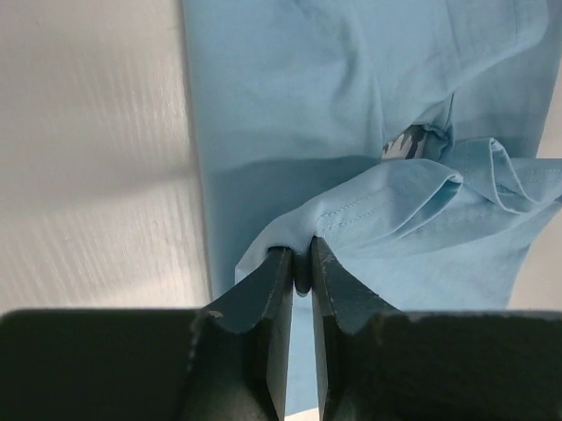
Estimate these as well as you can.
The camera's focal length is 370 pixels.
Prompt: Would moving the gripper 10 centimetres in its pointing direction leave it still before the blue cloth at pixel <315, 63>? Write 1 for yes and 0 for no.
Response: 0

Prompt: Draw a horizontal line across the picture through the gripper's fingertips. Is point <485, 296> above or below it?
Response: below

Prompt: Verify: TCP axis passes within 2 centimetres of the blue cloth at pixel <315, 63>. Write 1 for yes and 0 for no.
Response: 0

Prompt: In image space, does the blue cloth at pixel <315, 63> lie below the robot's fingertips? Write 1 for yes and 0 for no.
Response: 0

